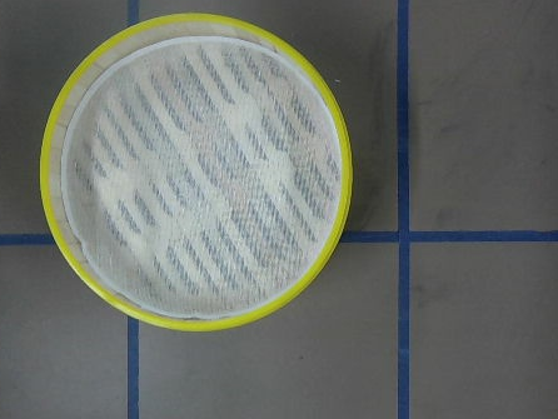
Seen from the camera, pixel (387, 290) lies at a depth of 0.51 meters.
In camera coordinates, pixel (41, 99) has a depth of 0.55 meters.
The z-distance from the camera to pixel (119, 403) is 0.53 meters.
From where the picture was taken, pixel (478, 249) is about 0.50 meters away.
